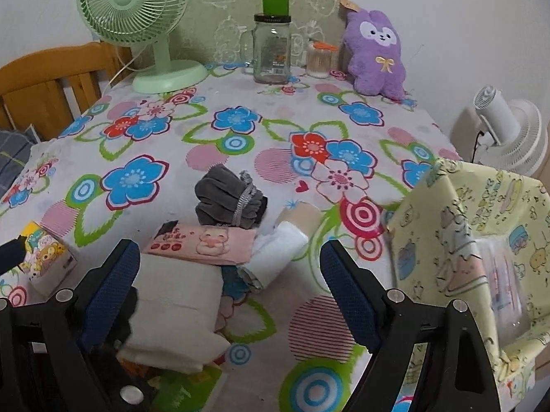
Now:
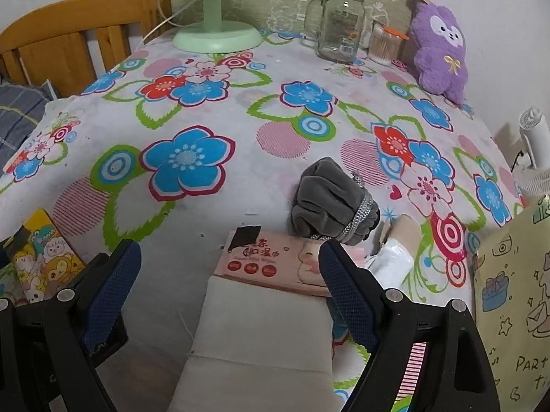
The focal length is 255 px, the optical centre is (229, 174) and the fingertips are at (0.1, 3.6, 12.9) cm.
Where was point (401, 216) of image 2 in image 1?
[298, 203]
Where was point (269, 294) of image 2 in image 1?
[173, 261]
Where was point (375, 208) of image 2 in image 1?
[258, 196]
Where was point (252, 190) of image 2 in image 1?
[176, 197]
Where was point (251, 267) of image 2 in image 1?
[165, 246]
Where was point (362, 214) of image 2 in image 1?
[243, 201]
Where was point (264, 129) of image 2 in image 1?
[193, 151]
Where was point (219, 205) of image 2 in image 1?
[152, 209]
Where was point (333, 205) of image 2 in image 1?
[220, 196]
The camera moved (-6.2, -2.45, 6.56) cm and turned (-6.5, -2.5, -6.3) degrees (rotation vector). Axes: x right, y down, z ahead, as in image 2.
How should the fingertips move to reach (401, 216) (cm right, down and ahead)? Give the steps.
Match in image 1: (298, 203)
Lens distortion: too large to triangulate
Estimated depth: about 16.2 cm
Right of the camera: about 13.3 cm
Down from the camera: about 3.3 cm
From the fingertips = (right, down, depth) - fingertips = (13.3, 3.3, 16.2) - (0.1, 3.6, 12.9) = (13.2, -0.3, 3.3) cm
If I closed now, would that point be between the fingertips? no
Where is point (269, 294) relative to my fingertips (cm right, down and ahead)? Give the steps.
Match in image 1: (173, 261)
Lens distortion: too large to triangulate
Estimated depth: about 12.5 cm
Right of the camera: about 2.2 cm
Down from the camera: about 6.5 cm
From the fingertips = (right, down, depth) - fingertips = (2.2, 6.5, 12.5) - (0.1, 3.6, 12.9) = (2.1, 2.9, -0.4) cm
If I closed now, would that point be between the fingertips? no
